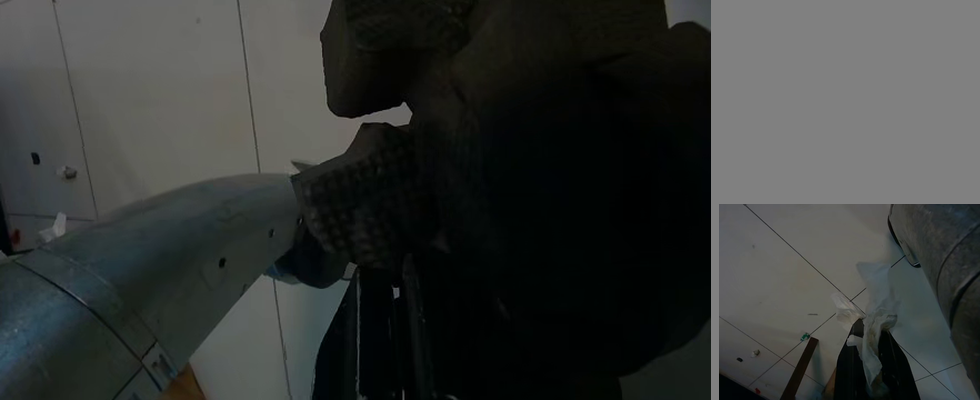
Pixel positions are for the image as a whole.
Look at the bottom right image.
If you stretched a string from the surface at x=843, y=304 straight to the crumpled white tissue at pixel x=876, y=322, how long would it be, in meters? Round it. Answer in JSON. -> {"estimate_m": 0.04}
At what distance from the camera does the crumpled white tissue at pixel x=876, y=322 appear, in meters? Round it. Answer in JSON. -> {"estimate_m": 0.08}
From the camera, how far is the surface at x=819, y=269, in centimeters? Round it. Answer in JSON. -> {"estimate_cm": 62}
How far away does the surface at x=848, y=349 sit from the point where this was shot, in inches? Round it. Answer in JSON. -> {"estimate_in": 3}
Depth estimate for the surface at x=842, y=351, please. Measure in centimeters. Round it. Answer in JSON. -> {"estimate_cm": 7}
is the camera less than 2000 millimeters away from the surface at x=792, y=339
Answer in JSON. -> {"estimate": true}
